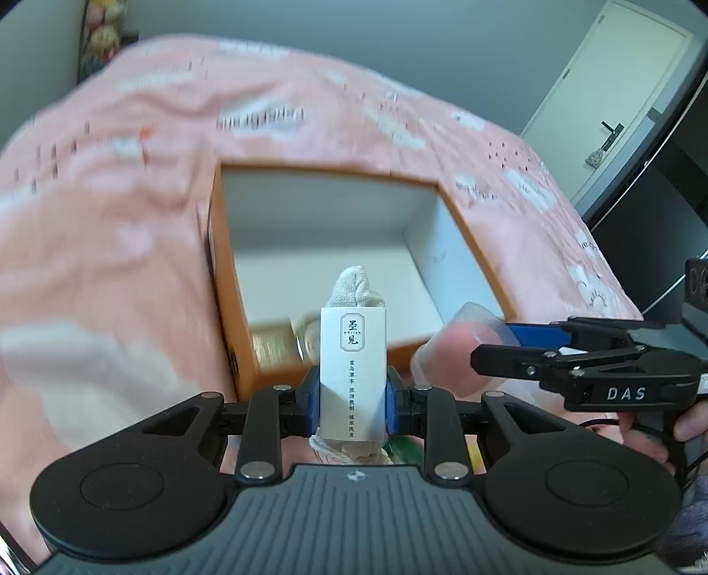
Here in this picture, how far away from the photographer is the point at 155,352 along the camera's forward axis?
21.9 centimetres

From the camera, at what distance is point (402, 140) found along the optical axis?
779 mm

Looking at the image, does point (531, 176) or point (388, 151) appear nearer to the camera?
point (388, 151)

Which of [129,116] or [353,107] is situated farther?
[353,107]

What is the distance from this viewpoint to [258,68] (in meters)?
0.595

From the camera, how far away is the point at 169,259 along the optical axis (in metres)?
0.284

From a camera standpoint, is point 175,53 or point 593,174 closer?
point 175,53

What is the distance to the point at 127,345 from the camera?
20.2 centimetres

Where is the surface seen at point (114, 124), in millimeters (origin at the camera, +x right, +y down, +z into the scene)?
(-392, -275, 371)

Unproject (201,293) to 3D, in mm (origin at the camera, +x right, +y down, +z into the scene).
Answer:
(-152, -1, 297)

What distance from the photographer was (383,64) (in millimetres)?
1780

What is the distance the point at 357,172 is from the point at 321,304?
16.3 cm

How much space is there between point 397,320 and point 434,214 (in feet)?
0.529

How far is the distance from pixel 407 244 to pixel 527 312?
0.699 ft

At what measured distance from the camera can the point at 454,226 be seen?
423 mm

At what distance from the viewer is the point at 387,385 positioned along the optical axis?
0.425ft

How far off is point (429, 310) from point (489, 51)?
2.349 m

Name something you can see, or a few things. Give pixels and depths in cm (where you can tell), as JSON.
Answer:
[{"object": "white door", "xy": [610, 97]}, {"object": "open orange box", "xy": [221, 283]}, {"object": "paper label", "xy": [352, 367], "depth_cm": 13.4}, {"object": "pink patterned bedspread", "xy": [110, 220], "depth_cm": 26.9}]
